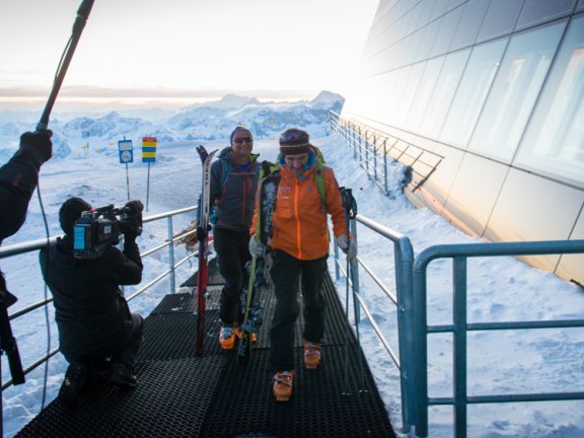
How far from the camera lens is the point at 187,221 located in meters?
20.0

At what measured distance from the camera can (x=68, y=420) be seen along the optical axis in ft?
10.4

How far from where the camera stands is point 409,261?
2.56 m

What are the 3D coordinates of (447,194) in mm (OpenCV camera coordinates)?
(3226, -514, 8669)

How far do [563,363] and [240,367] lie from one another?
2.87 metres

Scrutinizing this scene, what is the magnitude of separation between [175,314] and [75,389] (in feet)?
7.39

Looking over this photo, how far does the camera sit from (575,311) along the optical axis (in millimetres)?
4262

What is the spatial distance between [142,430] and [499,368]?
9.81 ft

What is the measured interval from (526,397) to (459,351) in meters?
0.49

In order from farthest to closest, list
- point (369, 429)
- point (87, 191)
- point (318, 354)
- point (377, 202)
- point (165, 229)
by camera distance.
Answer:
point (87, 191)
point (165, 229)
point (377, 202)
point (318, 354)
point (369, 429)

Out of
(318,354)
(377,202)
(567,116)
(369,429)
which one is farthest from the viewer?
(377,202)

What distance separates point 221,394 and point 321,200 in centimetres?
177

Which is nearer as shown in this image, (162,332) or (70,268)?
(70,268)

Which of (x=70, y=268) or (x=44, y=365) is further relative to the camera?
(x=44, y=365)

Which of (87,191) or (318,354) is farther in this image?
(87,191)

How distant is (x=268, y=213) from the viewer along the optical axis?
349 centimetres

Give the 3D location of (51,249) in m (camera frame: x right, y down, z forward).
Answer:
(-1.86, 0.24, 3.35)

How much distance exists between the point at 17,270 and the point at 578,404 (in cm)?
1587

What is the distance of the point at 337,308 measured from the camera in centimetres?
528

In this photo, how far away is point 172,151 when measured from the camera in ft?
196

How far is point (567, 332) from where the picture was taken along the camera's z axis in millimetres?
4097

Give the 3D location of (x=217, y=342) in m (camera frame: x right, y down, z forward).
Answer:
(-0.79, 1.31, 4.54)

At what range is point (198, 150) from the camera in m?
4.29
